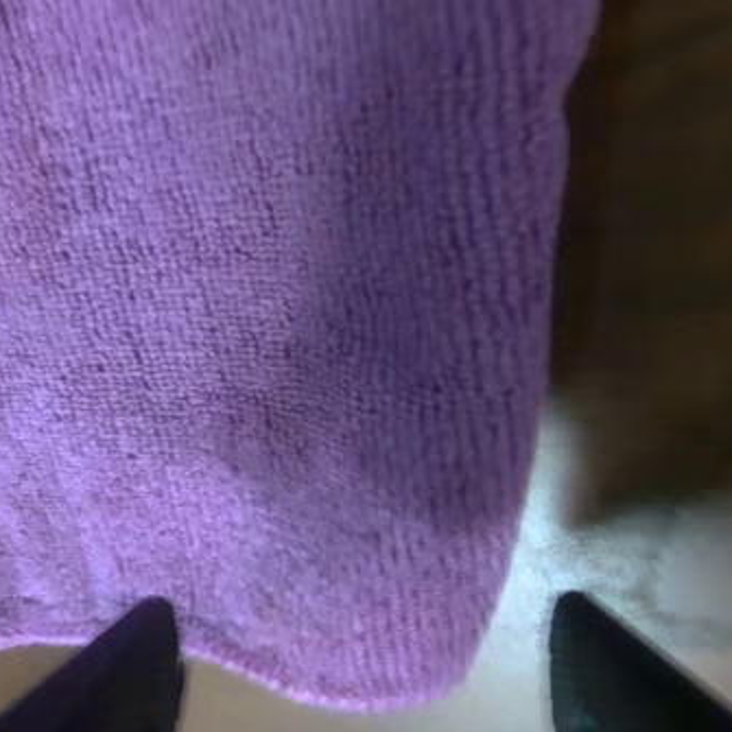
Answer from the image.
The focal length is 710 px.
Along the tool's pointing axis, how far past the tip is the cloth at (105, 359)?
Approximately 3.3 centimeters.
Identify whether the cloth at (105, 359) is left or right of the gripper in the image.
Confirmed: left.
